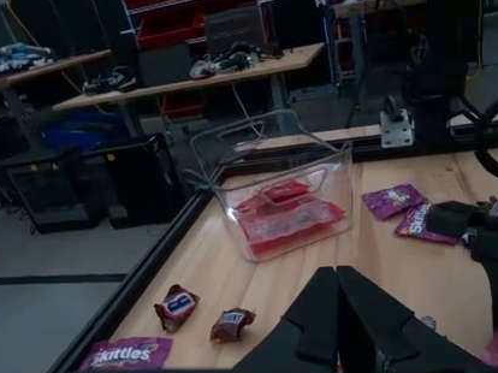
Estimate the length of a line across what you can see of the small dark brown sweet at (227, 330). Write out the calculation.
Actual span ≈ 3.7 cm
Edge pixels: (220, 342), (242, 309)
Span in the image = sqrt((242 - 220)^2 + (342 - 309)^2) = 40 px
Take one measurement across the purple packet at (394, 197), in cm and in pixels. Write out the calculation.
Actual span ≈ 6.8 cm
Edge pixels: (369, 209), (414, 189)
Span in the image = sqrt((414 - 369)^2 + (209 - 189)^2) = 49 px
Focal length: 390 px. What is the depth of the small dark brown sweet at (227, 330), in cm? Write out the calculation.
Distance = focal length * actual span / span in the image = 390 * 3.7 / 40 = 36.1 cm
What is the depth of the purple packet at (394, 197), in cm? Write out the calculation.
Distance = focal length * actual span / span in the image = 390 * 6.8 / 49 = 54.1 cm
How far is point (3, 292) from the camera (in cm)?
210.4
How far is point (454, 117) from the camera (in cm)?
66.3
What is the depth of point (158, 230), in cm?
240.2
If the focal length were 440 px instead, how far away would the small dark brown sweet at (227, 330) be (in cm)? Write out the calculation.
Distance = focal length * actual span / span in the image = 440 * 3.7 / 40 = 40.7 cm
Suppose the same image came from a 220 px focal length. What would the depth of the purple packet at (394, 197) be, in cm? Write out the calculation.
Distance = focal length * actual span / span in the image = 220 * 6.8 / 49 = 30.5 cm
